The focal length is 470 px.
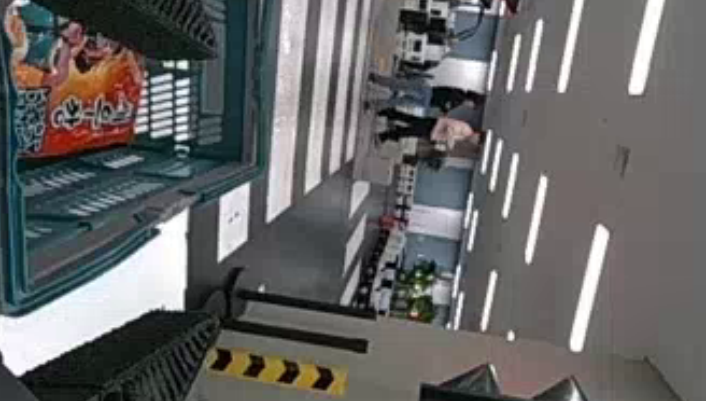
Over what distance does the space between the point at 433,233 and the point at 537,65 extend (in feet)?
20.732

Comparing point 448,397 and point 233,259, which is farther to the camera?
point 233,259

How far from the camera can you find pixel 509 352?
2944 mm

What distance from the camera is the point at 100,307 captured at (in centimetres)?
53.2

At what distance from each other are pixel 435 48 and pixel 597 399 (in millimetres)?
8170

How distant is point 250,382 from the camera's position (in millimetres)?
2613

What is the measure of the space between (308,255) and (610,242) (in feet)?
9.201

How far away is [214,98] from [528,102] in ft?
27.645

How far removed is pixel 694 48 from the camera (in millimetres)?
2907

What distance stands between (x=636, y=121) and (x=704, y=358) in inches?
78.92

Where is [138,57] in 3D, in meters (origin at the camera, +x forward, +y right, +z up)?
(0.444, -0.198, 0.134)

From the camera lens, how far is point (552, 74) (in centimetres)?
662.1

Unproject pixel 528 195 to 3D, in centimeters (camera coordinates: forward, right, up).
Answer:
(707.2, 273.1, 8.4)

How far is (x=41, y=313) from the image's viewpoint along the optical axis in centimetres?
45.3

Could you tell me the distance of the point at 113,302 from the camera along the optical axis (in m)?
0.553

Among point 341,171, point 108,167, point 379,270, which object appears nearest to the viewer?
point 108,167

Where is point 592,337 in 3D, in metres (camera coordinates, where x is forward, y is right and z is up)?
(3.915, 2.078, -1.186)

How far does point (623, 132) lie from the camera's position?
3.871 metres

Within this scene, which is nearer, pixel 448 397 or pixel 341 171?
pixel 448 397

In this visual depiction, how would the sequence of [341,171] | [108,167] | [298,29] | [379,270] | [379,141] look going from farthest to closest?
[379,270] > [379,141] > [341,171] > [298,29] > [108,167]

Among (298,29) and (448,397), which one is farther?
(298,29)

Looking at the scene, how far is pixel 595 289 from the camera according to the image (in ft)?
13.093

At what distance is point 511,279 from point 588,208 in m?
3.003
